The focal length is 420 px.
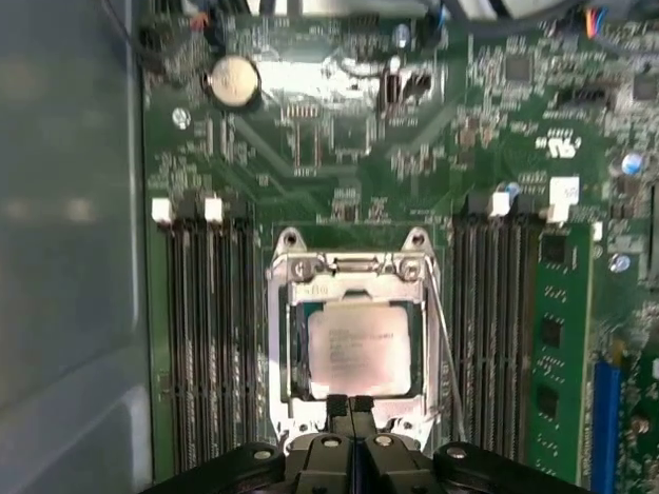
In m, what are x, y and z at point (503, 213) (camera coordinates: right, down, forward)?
(0.070, -0.014, 0.169)

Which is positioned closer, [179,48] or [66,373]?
[66,373]

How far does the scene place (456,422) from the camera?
189 millimetres

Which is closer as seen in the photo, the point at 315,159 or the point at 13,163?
the point at 13,163

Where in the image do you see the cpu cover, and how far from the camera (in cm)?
(278, 343), 18.3 cm

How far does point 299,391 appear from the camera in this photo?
0.597 ft

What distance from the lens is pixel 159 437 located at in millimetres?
184

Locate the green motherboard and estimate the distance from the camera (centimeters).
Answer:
(340, 133), 18.2 centimeters

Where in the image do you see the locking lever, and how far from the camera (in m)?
(445, 348), 0.187 m

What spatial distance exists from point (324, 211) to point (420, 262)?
0.155 feet

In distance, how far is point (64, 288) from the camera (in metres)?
0.126

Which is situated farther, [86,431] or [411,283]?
[411,283]

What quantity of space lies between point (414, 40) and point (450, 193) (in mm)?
68

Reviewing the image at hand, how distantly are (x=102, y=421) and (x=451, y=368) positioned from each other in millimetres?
143

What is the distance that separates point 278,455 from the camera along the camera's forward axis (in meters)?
0.102

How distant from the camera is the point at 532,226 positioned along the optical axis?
180mm

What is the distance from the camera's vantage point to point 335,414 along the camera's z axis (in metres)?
0.144

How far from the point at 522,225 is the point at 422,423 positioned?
9.8cm

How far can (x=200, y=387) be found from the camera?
18.3cm

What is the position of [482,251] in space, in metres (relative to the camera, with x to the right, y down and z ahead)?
(0.067, 0.002, 0.184)
